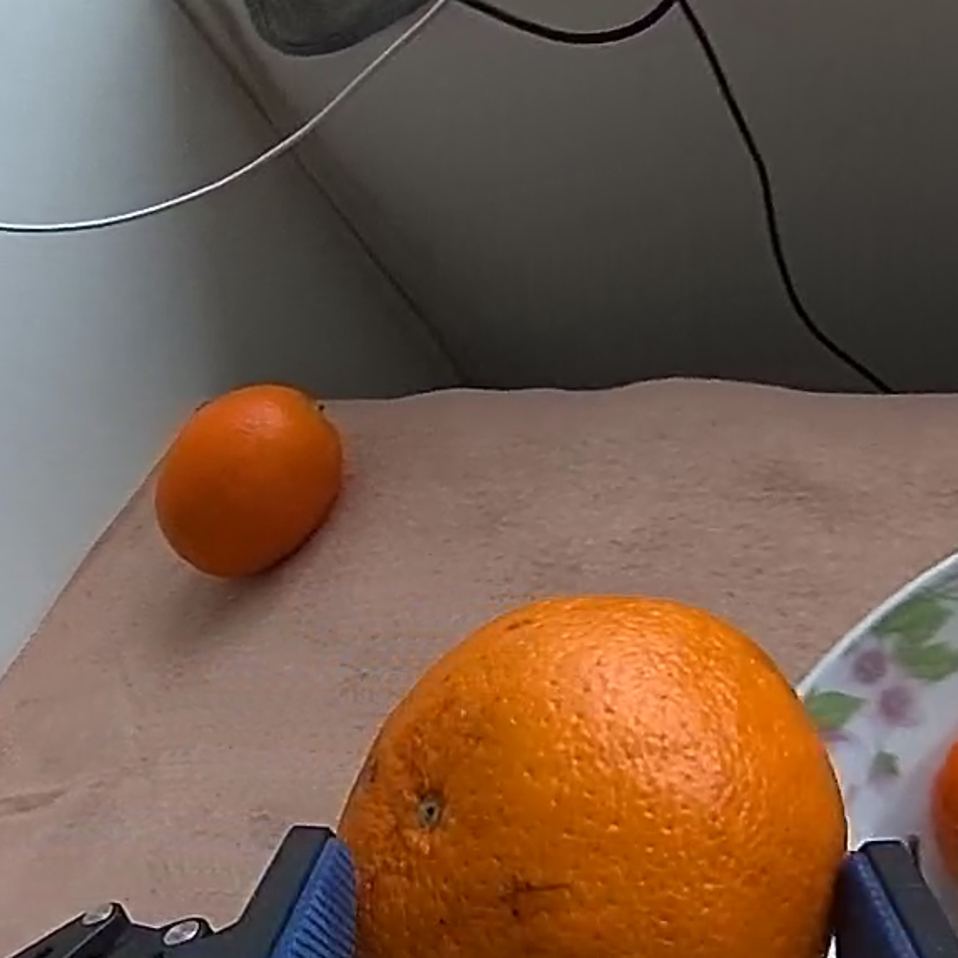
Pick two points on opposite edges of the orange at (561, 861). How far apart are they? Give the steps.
Real span ≈ 5.9 cm
Edge pixels: (356, 870), (844, 849)
Apparent span = √((844 − 356)² + (870 − 849)²) = 488 px
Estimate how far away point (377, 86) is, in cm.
44.8
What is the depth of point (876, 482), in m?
0.26
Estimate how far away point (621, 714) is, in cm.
11.6
